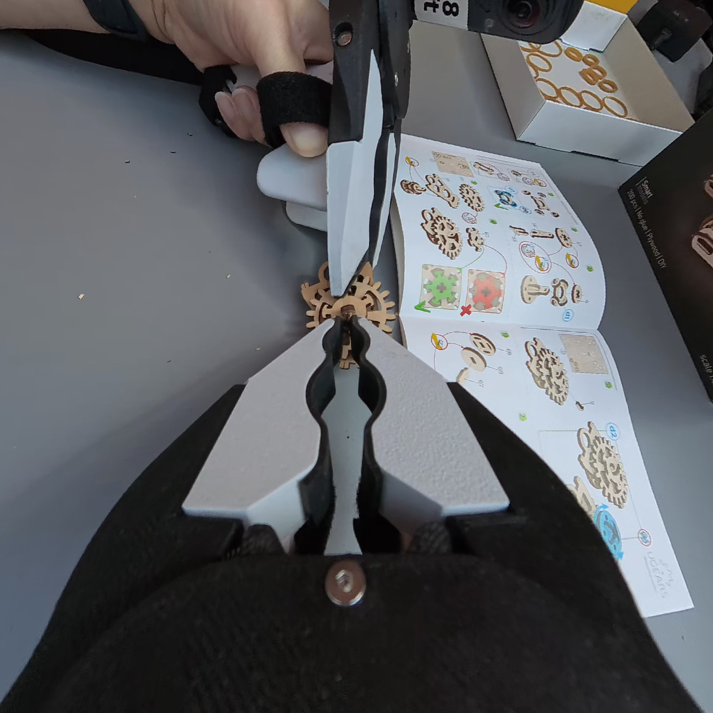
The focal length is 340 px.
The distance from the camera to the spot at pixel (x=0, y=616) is 113 mm.
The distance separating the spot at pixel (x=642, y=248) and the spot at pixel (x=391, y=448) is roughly 319 mm.
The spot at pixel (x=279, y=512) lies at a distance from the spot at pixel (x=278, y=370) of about 43 mm.
